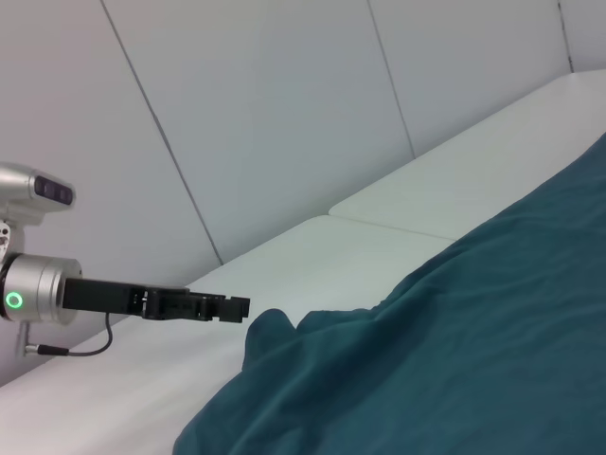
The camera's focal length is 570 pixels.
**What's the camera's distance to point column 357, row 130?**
95.7 centimetres

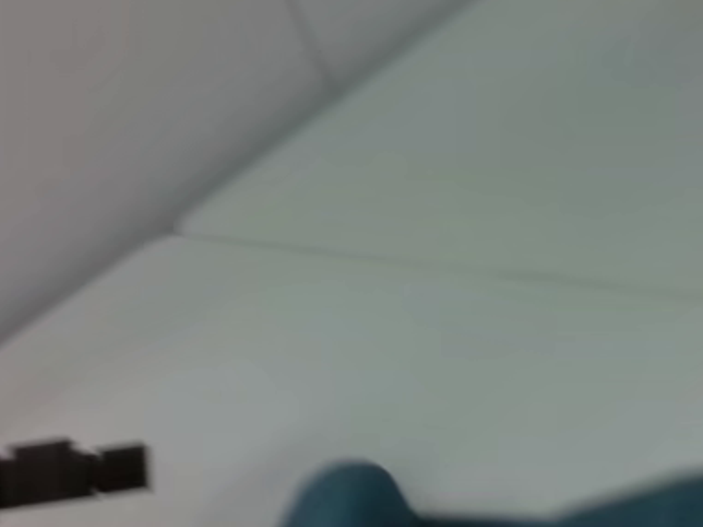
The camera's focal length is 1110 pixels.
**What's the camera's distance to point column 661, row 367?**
47.0 centimetres

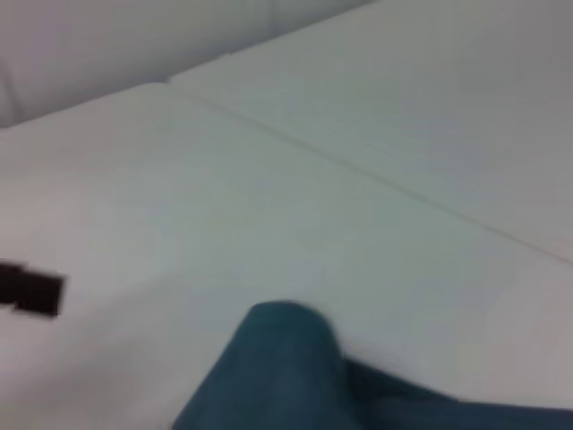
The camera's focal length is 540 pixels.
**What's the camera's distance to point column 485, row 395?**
27.9 centimetres

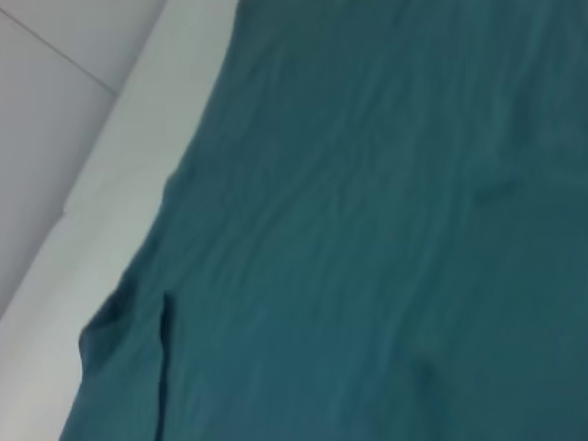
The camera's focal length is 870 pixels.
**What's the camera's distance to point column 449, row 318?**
36.3 centimetres

